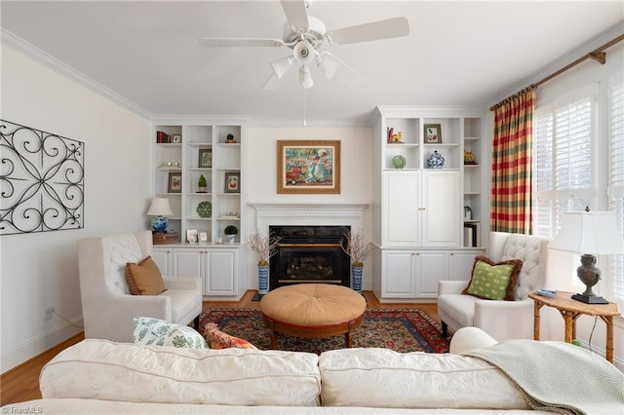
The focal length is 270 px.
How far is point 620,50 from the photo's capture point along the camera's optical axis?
2098 millimetres

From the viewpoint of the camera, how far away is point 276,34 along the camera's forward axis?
216cm

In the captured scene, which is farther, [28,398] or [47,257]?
[47,257]

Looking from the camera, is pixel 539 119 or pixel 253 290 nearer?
pixel 539 119

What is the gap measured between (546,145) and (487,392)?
9.77 feet

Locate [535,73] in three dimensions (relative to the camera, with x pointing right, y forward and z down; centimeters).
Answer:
(230, 281, -138)

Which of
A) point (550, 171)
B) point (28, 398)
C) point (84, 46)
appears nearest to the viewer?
point (28, 398)

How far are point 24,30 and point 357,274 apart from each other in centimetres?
420

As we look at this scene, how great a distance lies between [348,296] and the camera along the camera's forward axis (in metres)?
2.62

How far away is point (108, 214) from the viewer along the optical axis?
130 inches

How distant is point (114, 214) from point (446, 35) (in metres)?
3.98

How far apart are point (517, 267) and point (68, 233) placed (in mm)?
4329

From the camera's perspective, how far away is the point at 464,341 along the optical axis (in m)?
1.25

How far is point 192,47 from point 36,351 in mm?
2995

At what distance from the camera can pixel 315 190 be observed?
14.3 feet

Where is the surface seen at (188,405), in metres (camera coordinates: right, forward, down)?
(-0.34, 0.76, 0.55)

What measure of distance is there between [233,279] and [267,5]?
10.5 feet

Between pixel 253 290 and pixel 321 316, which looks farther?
pixel 253 290

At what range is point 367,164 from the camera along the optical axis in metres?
4.35

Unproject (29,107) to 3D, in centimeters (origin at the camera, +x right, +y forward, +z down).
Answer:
(-245, 238, -87)

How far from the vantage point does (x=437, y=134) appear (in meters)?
4.00

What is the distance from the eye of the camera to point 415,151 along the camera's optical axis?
4020mm

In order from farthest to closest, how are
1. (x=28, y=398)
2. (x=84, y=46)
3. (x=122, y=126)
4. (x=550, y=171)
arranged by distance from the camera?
(x=122, y=126), (x=550, y=171), (x=84, y=46), (x=28, y=398)
